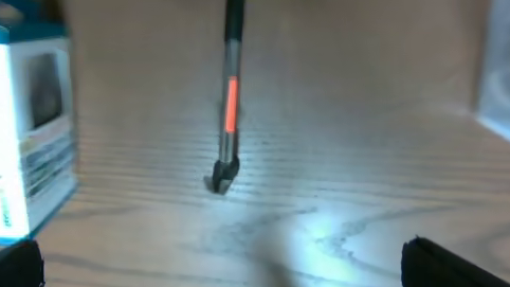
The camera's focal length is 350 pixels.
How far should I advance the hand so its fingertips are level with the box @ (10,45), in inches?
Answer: ~4.4 in.
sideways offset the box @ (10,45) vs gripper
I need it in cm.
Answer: Left by 11.7 cm.
